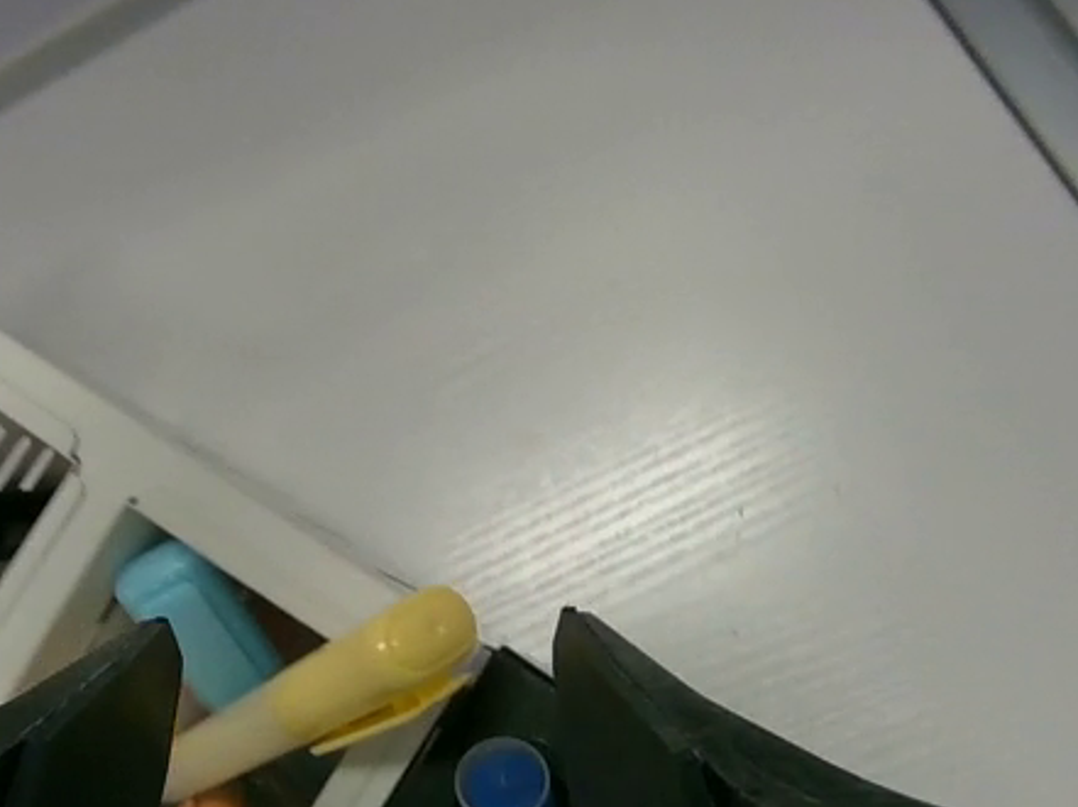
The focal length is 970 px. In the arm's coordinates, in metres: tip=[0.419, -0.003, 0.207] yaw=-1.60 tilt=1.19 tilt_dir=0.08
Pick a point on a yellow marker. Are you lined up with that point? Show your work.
Yellow marker: at (402, 663)
Spot straight below the gripper: (404, 659)
Error right in the picture ~ -0.001 m
Error up in the picture ~ -0.001 m
Picture right, in the arm's axes = (cos(yaw), sin(yaw)) = (cos(-1.60), sin(-1.60)) = (-0.029, -1.000)
Picture up, in the arm's axes = (-sin(yaw), cos(yaw)) = (1.000, -0.029)
Move = error right * picture right + error up * picture up = -0.001 * (-0.029, -1.000) + (-0.001) * (1.000, -0.029) = (-0.001, 0.001) m
New position = tip + move = (0.419, -0.003) + (-0.001, 0.001) = (0.418, -0.002) m
Distance to move = sqrt((-0.001)**2 + 0.001**2) = 0.001 m
Lined up (within 0.02 m)? 0.001 < 0.02, so yes
